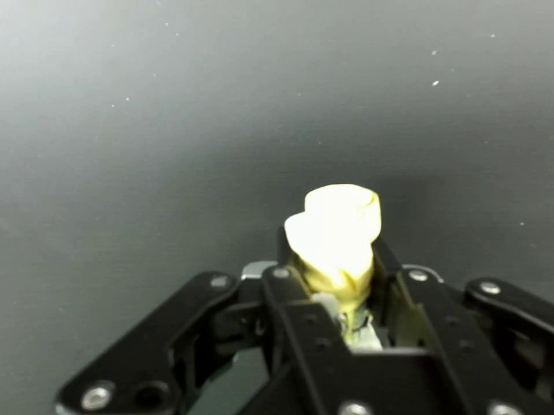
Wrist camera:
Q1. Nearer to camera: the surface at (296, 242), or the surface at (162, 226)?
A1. surface at (296, 242)

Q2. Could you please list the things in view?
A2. A black gripper and a bright pale-yellow object are in view over a dark grey surface with small white specks.

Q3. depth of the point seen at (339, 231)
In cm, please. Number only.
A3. 15.1

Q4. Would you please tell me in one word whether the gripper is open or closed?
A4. Closed

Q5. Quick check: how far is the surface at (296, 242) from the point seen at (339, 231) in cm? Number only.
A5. 1.5

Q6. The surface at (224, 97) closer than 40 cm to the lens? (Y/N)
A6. Y.

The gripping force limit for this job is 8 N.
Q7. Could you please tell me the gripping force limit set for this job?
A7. The limit is 8 N.

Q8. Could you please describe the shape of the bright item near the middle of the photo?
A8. It is lumpy and rounded, with a bulge on its left side and a blunt top.

